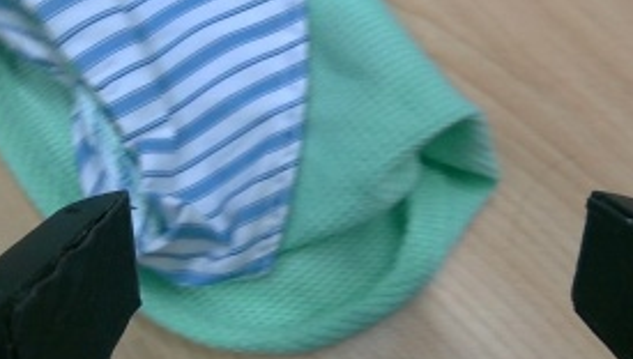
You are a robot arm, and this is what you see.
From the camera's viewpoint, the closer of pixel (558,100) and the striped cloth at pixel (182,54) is the striped cloth at pixel (182,54).
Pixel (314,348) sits 0.144 m from the camera.
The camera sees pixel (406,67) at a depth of 0.140 m.
